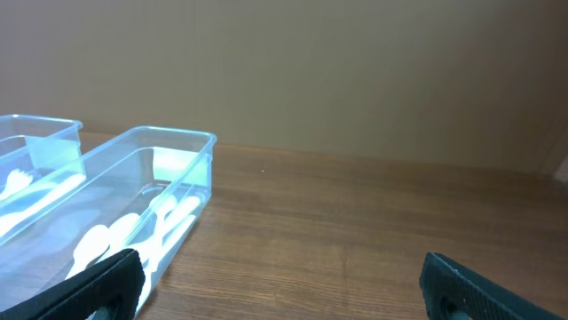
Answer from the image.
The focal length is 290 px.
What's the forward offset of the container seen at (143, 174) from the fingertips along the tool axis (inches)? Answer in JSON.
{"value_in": 13.0}

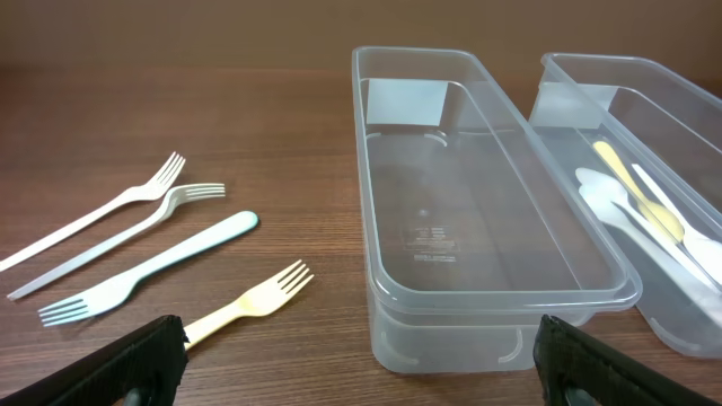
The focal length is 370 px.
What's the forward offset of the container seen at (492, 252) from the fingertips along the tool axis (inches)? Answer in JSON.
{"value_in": 7.6}

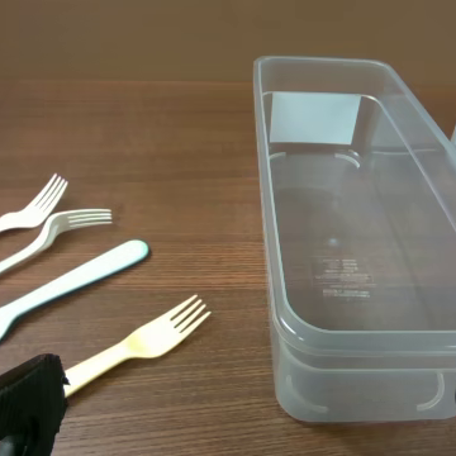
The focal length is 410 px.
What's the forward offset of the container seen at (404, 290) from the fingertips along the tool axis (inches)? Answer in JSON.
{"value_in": 7.4}

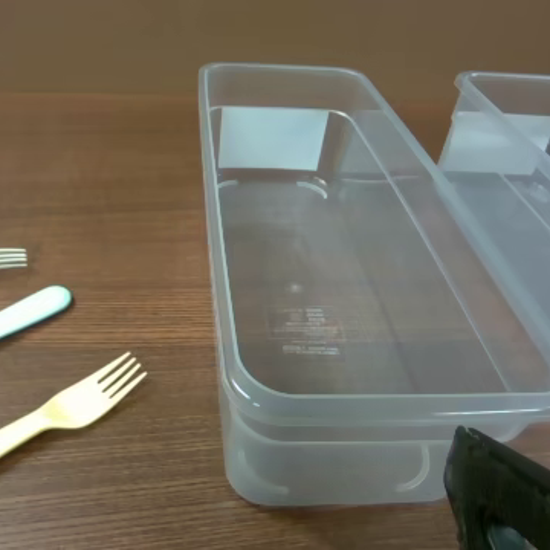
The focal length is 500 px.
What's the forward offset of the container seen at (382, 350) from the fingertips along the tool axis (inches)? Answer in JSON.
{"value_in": 7.3}

